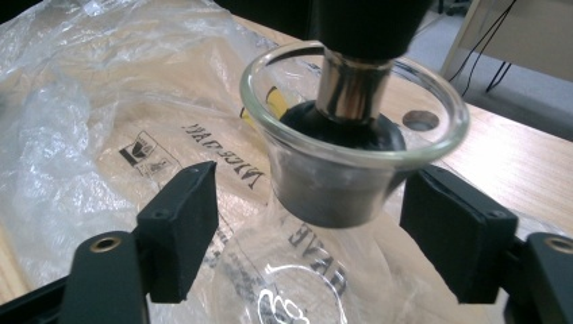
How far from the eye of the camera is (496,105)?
1.634 meters

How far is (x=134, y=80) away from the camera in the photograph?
0.947ft

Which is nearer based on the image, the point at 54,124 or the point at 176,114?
the point at 54,124

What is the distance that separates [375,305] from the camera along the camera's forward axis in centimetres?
17.4

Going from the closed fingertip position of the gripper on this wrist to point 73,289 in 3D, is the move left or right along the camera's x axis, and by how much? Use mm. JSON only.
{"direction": "left", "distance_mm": 46}

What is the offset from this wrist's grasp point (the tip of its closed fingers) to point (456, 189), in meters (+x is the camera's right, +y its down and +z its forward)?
(0.037, 0.001, -0.034)

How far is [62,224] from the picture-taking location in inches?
5.56

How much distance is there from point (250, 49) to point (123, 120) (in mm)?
142

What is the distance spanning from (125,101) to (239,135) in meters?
0.119

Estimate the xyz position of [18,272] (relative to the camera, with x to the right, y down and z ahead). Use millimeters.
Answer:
(-162, 67, 177)

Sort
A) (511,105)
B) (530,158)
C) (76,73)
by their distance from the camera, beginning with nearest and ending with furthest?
1. (76,73)
2. (530,158)
3. (511,105)

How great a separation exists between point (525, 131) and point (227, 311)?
343 mm

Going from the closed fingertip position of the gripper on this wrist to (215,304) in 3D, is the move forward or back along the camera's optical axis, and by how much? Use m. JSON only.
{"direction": "forward", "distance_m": 0.060}

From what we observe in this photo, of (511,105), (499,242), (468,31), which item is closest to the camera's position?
(499,242)

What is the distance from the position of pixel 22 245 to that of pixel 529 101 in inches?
86.34

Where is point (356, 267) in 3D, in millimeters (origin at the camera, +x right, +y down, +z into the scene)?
(44, 67, 186)

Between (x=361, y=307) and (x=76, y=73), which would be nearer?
(x=361, y=307)

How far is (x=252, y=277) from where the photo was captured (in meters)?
0.180

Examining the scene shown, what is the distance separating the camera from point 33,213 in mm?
143

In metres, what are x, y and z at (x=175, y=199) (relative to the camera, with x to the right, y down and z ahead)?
(-0.028, 0.010, 0.075)

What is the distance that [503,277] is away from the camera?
6.9 cm

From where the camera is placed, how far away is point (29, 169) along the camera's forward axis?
0.519ft

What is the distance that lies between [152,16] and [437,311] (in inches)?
11.77

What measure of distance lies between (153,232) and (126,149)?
0.223 meters

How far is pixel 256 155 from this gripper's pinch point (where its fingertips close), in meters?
0.151

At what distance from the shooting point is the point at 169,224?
0.066 m

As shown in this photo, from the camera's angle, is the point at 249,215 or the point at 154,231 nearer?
the point at 154,231
